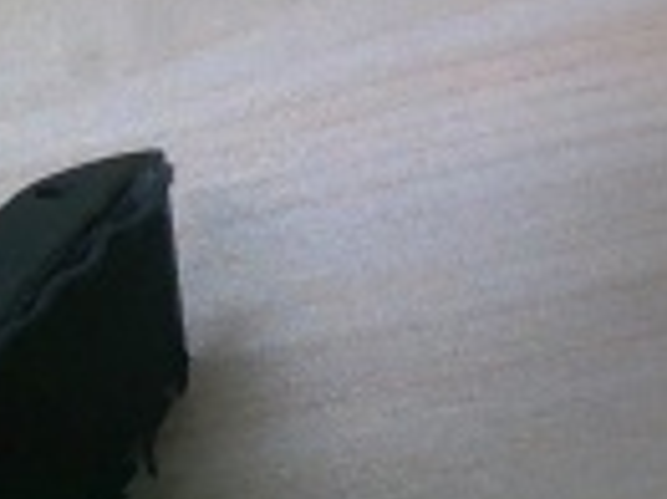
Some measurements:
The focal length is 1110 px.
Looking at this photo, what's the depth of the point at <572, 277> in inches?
About 4 inches

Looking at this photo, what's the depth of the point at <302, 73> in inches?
About 5 inches

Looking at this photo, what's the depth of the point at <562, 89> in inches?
About 5 inches

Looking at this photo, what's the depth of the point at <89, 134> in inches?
About 5 inches

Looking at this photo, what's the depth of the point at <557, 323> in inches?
About 4 inches

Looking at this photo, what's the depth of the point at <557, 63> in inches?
About 5 inches

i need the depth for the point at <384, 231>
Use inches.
About 4 inches

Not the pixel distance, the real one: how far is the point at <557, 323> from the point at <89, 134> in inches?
About 2 inches

